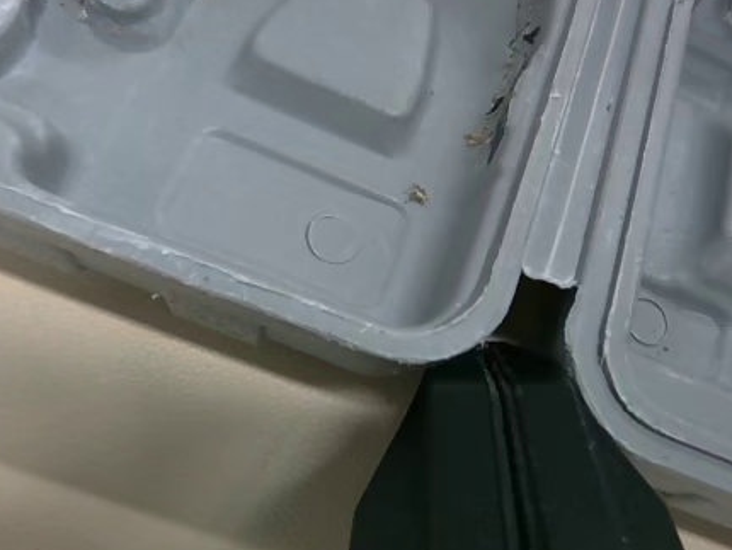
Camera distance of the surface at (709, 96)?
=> Roughly 0.121 metres
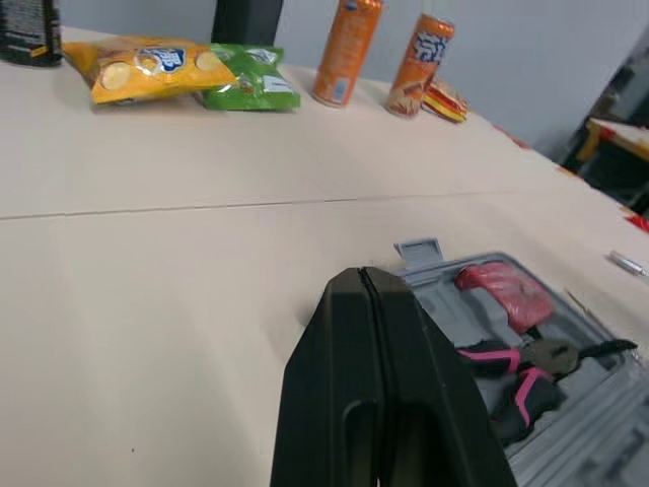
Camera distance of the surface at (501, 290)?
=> Roughly 0.280 metres
